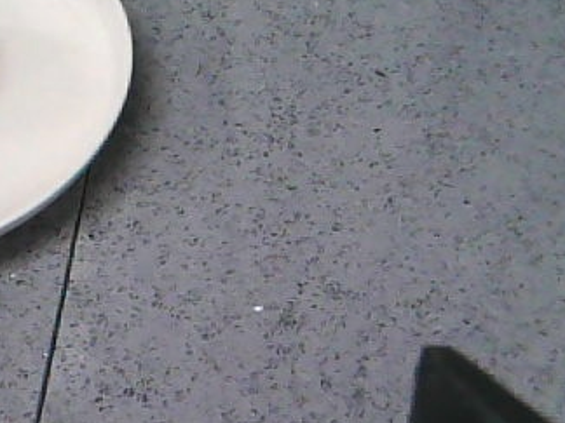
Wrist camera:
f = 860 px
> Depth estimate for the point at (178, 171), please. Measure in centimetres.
I'd estimate 35.1 centimetres.
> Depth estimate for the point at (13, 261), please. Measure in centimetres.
I'd estimate 31.9 centimetres.
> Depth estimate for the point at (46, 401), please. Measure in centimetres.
I'd estimate 28.9 centimetres.
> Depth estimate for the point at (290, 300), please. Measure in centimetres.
I'd estimate 32.3 centimetres.
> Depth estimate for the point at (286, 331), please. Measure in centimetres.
I'd estimate 31.5 centimetres.
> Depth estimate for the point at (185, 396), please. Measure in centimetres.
I'd estimate 29.7 centimetres.
